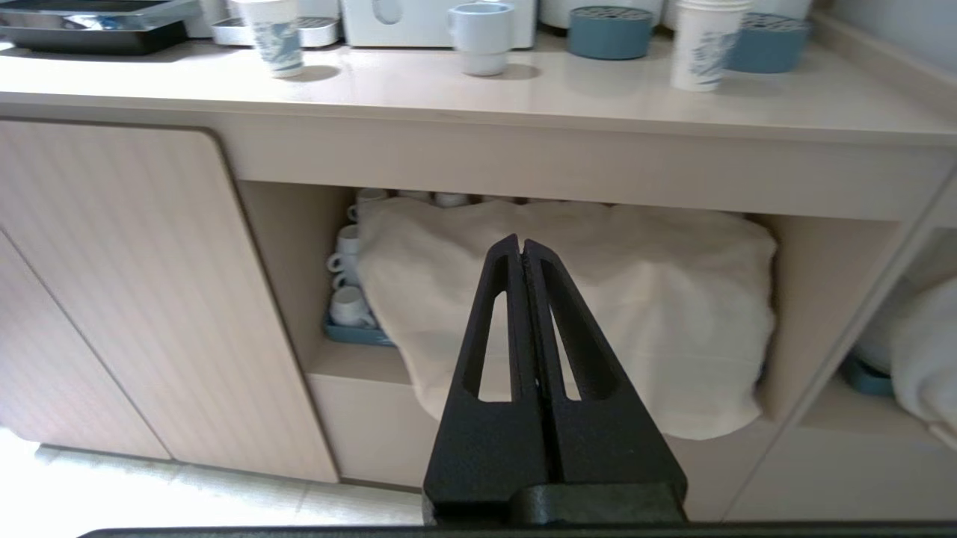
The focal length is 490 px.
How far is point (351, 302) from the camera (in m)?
0.904
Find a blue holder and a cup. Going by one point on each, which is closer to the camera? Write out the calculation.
Blue holder: pixel (609, 31), depth: about 67.3 cm
Cup: pixel (480, 36), depth: about 59.7 cm
Comparison: 59.7 < 67.3
Closer to the camera: cup
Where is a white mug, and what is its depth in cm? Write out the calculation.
Pixel: (350, 314)
Edge pixels: (338, 290), (357, 327)
Span in the image = sqrt((357 - 338)^2 + (327 - 290)^2) = 42 px
True span: about 7.7 cm
Distance from the camera = focal length * true span / span in the image = 490 * 7.7 / 42 = 89.8 cm
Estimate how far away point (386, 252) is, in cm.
86.6
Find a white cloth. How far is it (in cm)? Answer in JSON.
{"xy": [669, 266], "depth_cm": 77.2}
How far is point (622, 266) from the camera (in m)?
0.783
